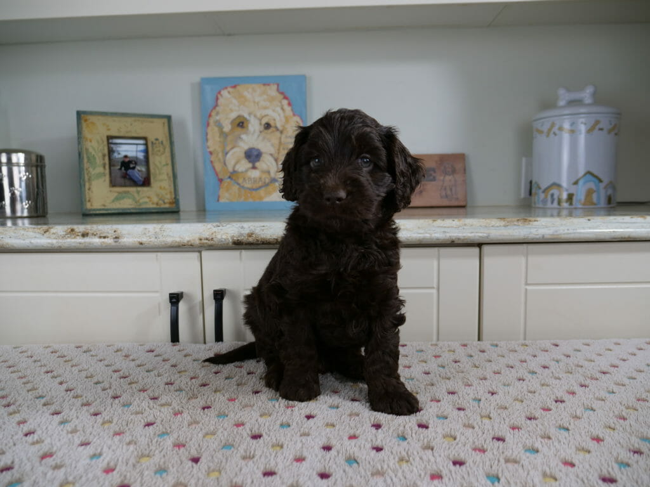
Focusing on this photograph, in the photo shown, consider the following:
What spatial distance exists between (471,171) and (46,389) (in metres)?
1.54

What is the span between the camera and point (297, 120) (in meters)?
1.76

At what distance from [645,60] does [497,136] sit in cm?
60

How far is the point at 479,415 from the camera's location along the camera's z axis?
2.46ft

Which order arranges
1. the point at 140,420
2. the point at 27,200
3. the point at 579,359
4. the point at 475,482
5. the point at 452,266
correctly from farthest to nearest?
1. the point at 27,200
2. the point at 452,266
3. the point at 579,359
4. the point at 140,420
5. the point at 475,482

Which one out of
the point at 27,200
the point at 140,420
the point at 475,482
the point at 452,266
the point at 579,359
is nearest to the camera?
the point at 475,482

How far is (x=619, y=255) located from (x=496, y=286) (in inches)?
12.8

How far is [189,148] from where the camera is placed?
5.98 ft

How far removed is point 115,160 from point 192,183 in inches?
11.3

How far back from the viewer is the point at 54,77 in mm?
1813

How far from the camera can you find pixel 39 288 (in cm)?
124

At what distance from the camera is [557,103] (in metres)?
1.73

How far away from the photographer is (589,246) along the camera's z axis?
3.94 ft

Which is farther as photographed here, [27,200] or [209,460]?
[27,200]

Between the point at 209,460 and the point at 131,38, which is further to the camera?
the point at 131,38

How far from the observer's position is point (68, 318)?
126cm

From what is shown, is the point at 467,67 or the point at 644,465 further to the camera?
the point at 467,67

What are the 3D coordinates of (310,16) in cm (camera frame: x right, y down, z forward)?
(-5, -77, 158)

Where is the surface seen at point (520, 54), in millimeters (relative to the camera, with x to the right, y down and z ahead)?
(736, -712, 1755)

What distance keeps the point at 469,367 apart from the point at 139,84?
1.59 m

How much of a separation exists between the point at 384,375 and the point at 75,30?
1.64m

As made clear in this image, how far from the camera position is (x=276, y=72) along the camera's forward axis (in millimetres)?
1796

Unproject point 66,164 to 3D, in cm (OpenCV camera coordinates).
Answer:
(-103, -31, 185)
